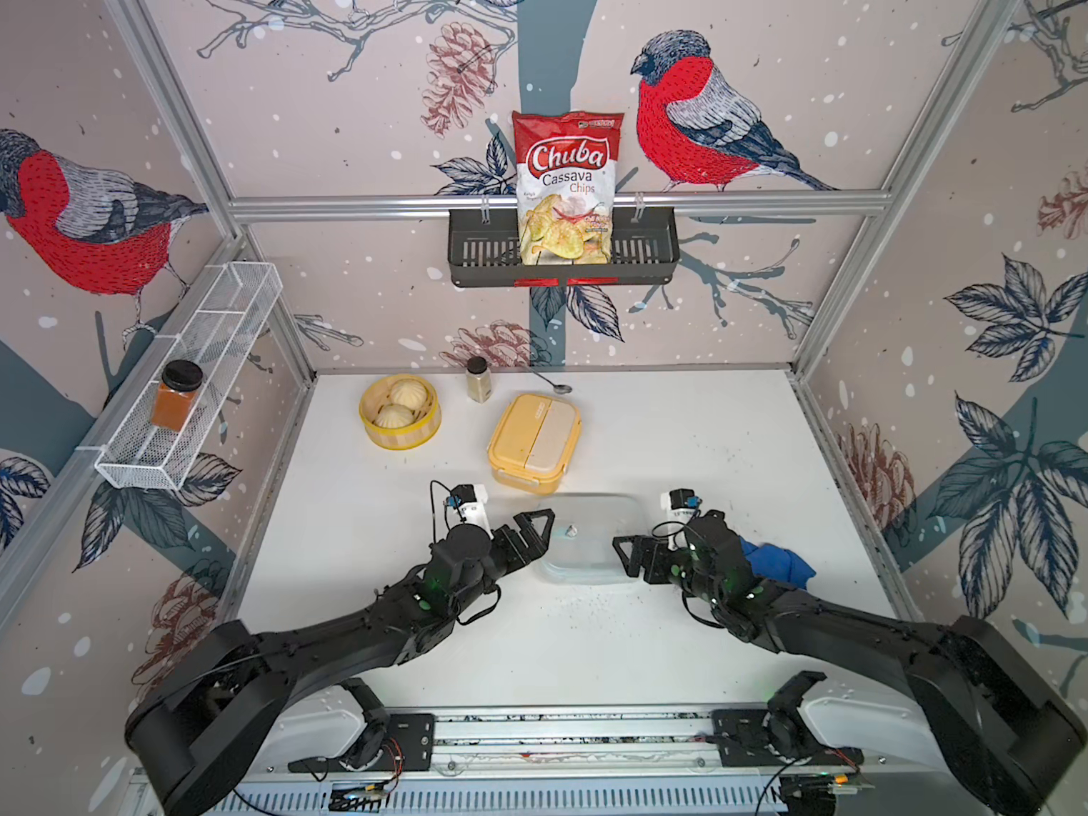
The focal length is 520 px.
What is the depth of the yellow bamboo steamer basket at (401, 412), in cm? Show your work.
Endpoints: (401, 374), (401, 451)
Physical size: about 17.2 cm
Size in pixels = 451 - 374 = 77 px
Depth = focal length * physical size / size in pixels = 520 * 17.2 / 77 = 116.2 cm
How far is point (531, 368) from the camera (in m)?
1.269
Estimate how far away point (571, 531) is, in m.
0.870
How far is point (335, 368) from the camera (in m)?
1.277
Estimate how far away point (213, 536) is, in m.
0.927
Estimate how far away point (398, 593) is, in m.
0.650
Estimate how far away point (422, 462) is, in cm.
108.0
